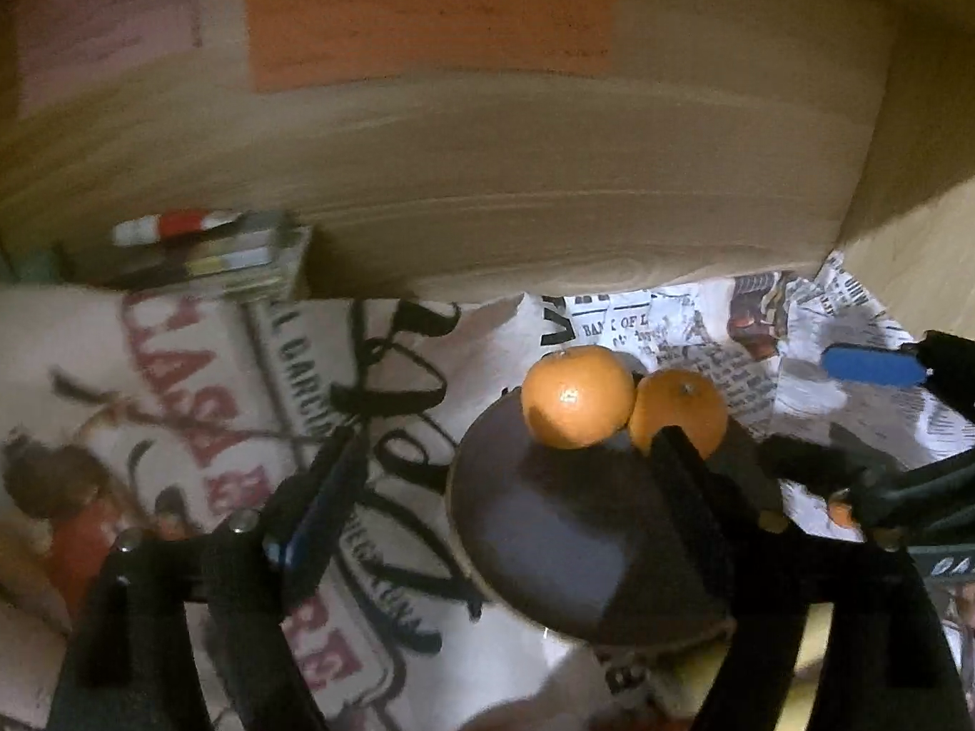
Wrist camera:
Prompt: What is the depth value of the orange at column 578, row 395?
[A] 23.0 centimeters [B] 49.9 centimeters [C] 108.0 centimeters [D] 234.0 centimeters
Response: A

Prompt: How wide is the orange at column 578, row 395 where the fingers would close on it?
[A] 2.8 centimeters [B] 4.3 centimeters [C] 1.8 centimeters [D] 6.6 centimeters
Response: D

